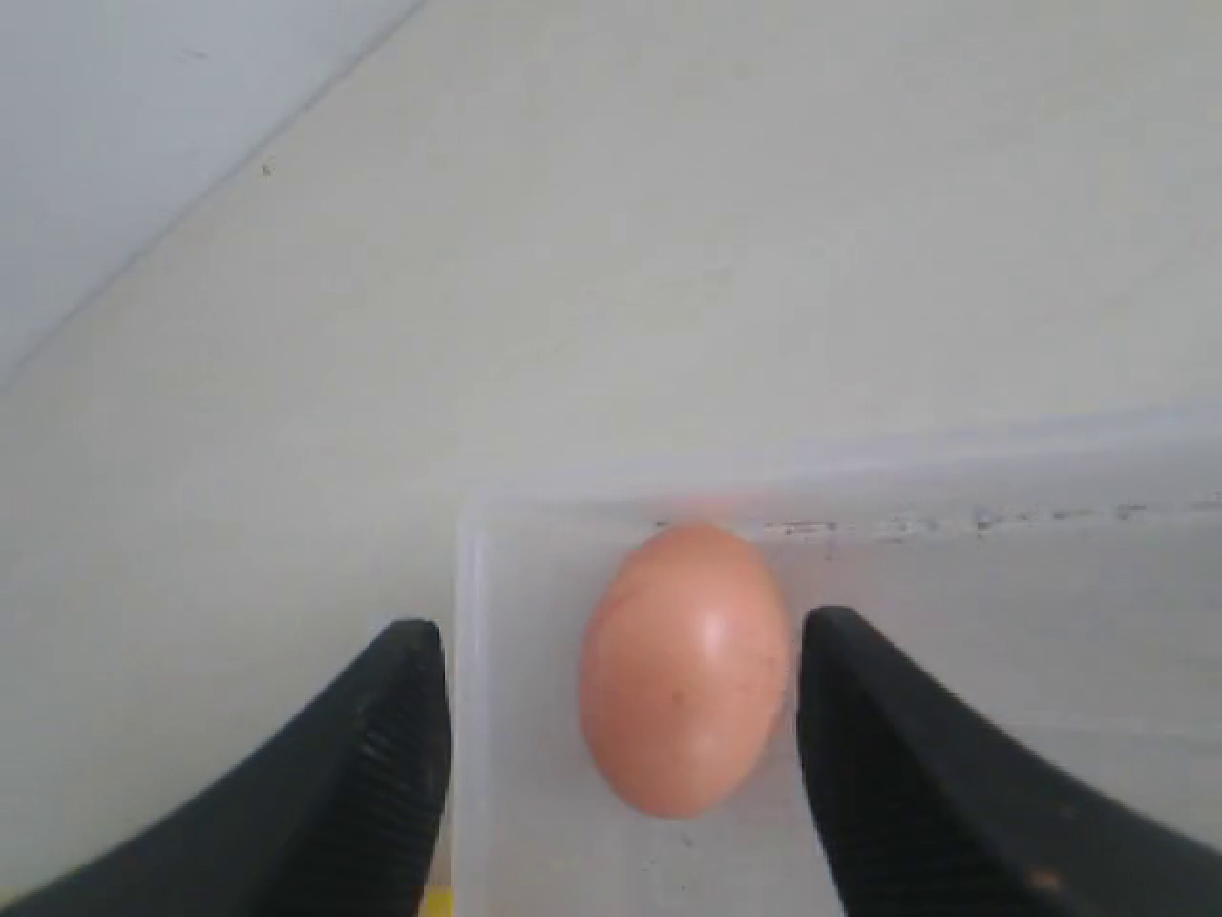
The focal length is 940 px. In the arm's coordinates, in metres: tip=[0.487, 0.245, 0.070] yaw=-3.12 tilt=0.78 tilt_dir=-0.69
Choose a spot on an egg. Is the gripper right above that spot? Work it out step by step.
Egg: pixel (686, 669)
Where the gripper would land: (886, 630)
Error right in the image ~ -0.021 m
Error up in the image ~ -0.006 m
Image right, in the arm's axes = (cos(yaw), sin(yaw)) = (cos(-3.12), sin(-3.12)) = (-1.000, -0.022)
Image up, in the arm's axes = (-sin(yaw), cos(yaw)) = (0.022, -1.000)
Move = error right * image right + error up * image up = -0.021 * (-1.000, -0.022) + (-0.006) * (0.022, -1.000) = (0.021, 0.006) m
Goal = tip + move = (0.487, 0.245) + (0.021, 0.006) = (0.508, 0.251) m
Length of the move = sqrt(0.021**2 + 0.006**2) = 0.022 m
Lined up (within 0.02 m)? 0.022 >= 0.02, so no
